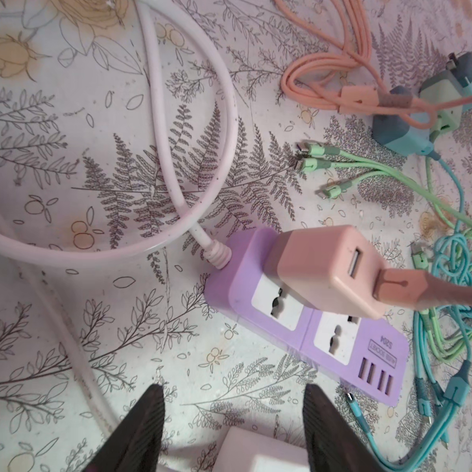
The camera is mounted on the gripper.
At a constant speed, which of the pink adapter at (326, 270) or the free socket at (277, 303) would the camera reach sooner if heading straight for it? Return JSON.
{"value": "the pink adapter"}
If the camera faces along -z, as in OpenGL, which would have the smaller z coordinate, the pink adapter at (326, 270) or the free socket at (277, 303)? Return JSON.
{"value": "the free socket"}
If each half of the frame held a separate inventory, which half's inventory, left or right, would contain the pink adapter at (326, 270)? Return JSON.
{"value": "right"}
